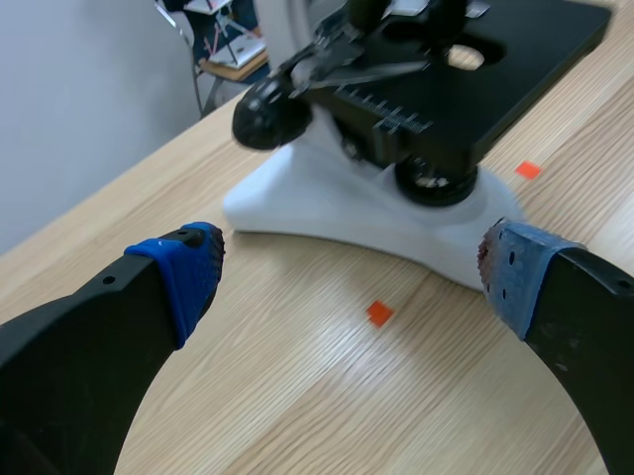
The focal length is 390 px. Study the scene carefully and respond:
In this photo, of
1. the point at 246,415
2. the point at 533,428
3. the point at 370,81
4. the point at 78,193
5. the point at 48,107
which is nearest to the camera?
the point at 370,81

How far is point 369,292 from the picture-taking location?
1.142 feet

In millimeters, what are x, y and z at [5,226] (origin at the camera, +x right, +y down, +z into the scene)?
(-973, -57, 1191)

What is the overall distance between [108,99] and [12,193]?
0.41 metres

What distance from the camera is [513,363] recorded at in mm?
291

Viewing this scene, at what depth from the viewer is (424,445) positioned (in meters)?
0.27

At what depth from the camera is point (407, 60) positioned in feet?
0.72

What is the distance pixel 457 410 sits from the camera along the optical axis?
28.2 cm

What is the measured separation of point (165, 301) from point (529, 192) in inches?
14.63

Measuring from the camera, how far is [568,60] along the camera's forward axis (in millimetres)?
197

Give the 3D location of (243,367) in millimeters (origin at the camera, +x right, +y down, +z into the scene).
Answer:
(-66, 105, 332)

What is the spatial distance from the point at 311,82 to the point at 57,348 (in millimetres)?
198

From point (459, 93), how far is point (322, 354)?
223mm

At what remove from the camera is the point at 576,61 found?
20.6 cm

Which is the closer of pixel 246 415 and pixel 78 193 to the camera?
pixel 246 415

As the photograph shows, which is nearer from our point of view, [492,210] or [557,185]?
[492,210]

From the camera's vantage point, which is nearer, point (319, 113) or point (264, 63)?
point (319, 113)

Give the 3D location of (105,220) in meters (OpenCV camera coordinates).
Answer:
(-0.263, -0.030, 0.473)

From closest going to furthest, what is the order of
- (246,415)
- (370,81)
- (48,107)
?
(370,81)
(246,415)
(48,107)

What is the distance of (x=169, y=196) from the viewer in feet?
1.55

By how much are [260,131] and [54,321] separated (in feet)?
0.84

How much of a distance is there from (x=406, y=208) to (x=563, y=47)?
0.14 m

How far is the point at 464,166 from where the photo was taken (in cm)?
18.4
